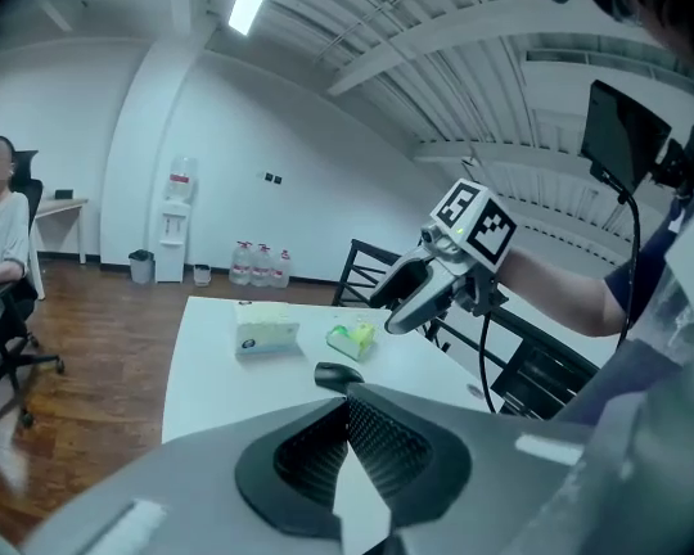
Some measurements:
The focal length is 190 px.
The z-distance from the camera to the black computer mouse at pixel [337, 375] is 1 ft.
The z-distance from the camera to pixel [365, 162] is 9 ft.
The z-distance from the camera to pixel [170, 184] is 5 ft.
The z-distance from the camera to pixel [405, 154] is 10 ft.
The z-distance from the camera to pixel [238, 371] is 1 ft.
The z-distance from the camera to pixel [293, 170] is 8 ft.
